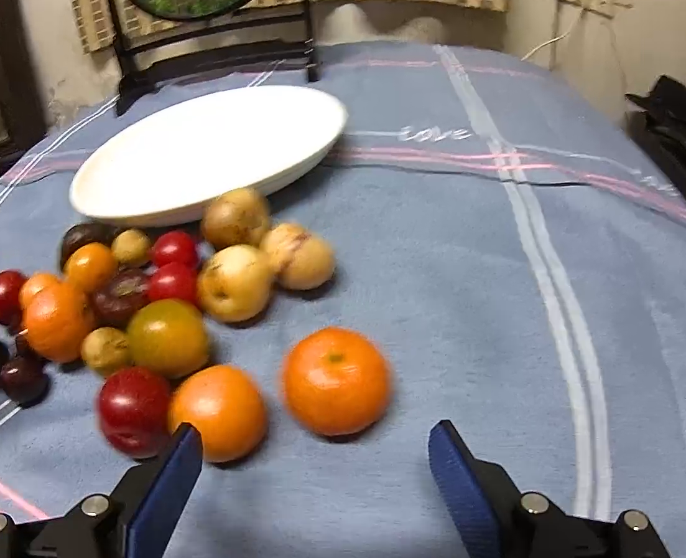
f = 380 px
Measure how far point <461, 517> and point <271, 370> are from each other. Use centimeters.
11.5 centimetres
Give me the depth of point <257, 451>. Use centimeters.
14.3 centimetres
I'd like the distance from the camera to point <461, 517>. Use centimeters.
8.0 centimetres
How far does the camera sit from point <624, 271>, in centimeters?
21.2 centimetres
